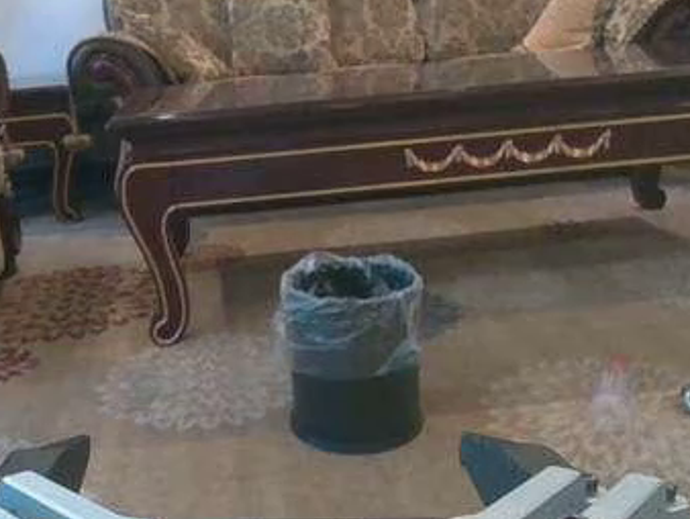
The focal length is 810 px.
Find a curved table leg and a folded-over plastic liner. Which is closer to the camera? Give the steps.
Curved table leg: pixel (648, 195), depth ≈ 253.4 cm
Folded-over plastic liner: pixel (348, 311), depth ≈ 122.8 cm
Compare the depths: 122.8 < 253.4
Closer: folded-over plastic liner
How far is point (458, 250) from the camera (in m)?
2.289
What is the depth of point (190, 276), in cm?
225.0
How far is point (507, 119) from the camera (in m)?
1.708
